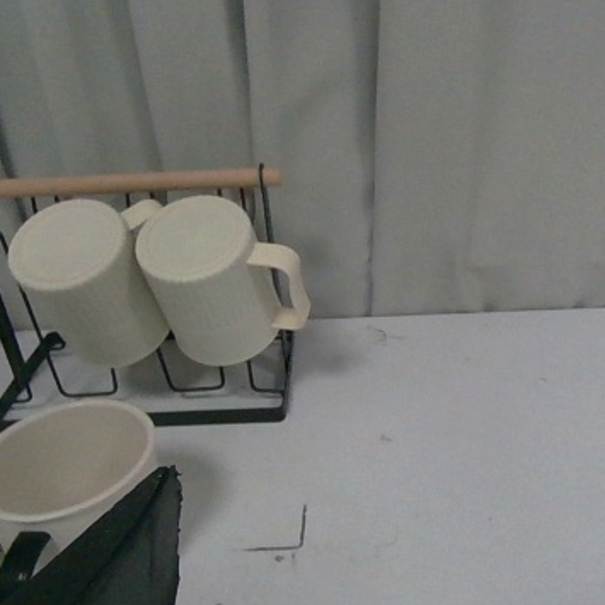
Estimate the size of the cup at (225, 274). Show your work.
Real size: about 11.4 cm
Edge pixels: (189, 199), (261, 349)
Apparent size = sqrt((261 - 189)^2 + (349 - 199)^2) = 166 px
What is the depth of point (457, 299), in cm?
63.1
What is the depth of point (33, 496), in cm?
39.0
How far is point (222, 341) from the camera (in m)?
0.46
